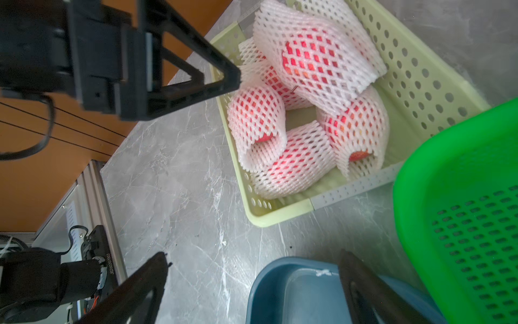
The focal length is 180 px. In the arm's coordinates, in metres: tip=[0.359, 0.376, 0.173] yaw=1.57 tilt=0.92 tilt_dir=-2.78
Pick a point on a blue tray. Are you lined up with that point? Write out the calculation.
Blue tray: at (280, 294)
Where the gripper would land if lowered vertically: (307, 247)
Gap right in the image ~ -0.036 m
Gap up in the image ~ -0.050 m
Image right, in the arm's axes = (cos(yaw), sin(yaw)) = (cos(1.57), sin(1.57)) = (0.001, 1.000)
Image up, in the arm's axes = (-sin(yaw), cos(yaw)) = (-1.000, 0.001)
Move = gap right * image right + gap up * image up = -0.036 * (0.001, 1.000) + (-0.050) * (-1.000, 0.001) = (0.050, -0.036) m
Goal = tip + move = (0.359, 0.376) + (0.050, -0.036) = (0.409, 0.340) m
Distance to move = sqrt(0.050**2 + (-0.036)**2) = 0.062 m
Lined up (within 0.02 m)? 0.062 >= 0.02, so no
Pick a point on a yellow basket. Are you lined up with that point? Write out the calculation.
Yellow basket: at (280, 215)
Where the gripper would land if lowered vertically: (307, 247)
Gap right in the image ~ -0.008 m
Gap up in the image ~ 0.028 m
Image right, in the arm's axes = (cos(yaw), sin(yaw)) = (cos(1.57), sin(1.57)) = (0.001, 1.000)
Image up, in the arm's axes = (-sin(yaw), cos(yaw)) = (-1.000, 0.001)
Move = gap right * image right + gap up * image up = -0.008 * (0.001, 1.000) + 0.028 * (-1.000, 0.001) = (-0.028, -0.008) m
Goal = tip + move = (0.359, 0.376) + (-0.028, -0.008) = (0.331, 0.368) m
Distance to move = sqrt((-0.028)**2 + (-0.008)**2) = 0.029 m
Lined up (within 0.02 m)? 0.029 >= 0.02, so no
